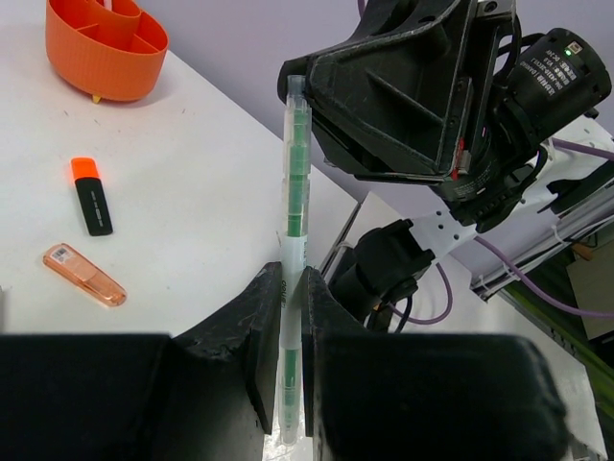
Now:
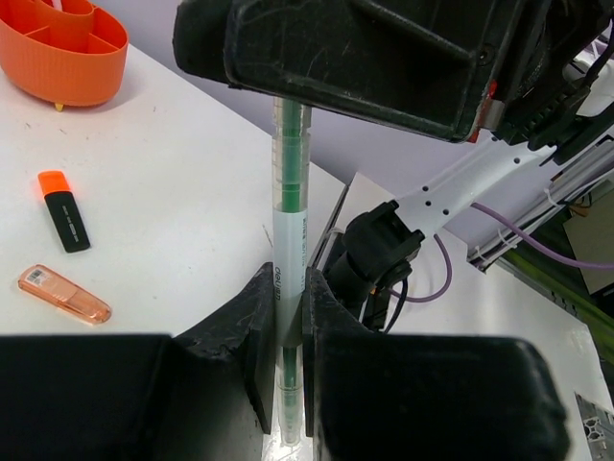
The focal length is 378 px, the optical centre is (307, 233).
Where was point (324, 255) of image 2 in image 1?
[332, 267]
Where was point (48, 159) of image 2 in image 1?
[81, 147]
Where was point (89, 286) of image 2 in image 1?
[108, 270]
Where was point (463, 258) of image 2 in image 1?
[467, 286]
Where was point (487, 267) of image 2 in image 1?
[489, 297]
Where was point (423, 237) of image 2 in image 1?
[433, 257]
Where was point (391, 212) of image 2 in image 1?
[405, 230]
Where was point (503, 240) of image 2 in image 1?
[507, 272]
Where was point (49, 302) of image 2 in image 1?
[70, 280]
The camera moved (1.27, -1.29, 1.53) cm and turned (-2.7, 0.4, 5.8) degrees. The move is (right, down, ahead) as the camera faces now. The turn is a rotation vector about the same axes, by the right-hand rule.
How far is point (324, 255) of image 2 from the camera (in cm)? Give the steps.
Same point in image 1: (332, 267)
Lens distortion: small
With the camera's turn undone = (332, 267) rotated by (2.7, -0.4, -5.8) degrees = (332, 247)
Shift in x = 332 - 324 = 8 px, too small to triangulate
Estimated depth ≈ 56.1 cm
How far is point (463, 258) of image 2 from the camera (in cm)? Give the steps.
Same point in image 1: (467, 286)
Lens distortion: small
With the camera's turn undone = (467, 286) rotated by (2.7, -0.4, -5.8) degrees = (467, 252)
Shift in y = 252 - 258 = -6 px, too small to triangulate
Estimated depth ≈ 74.2 cm
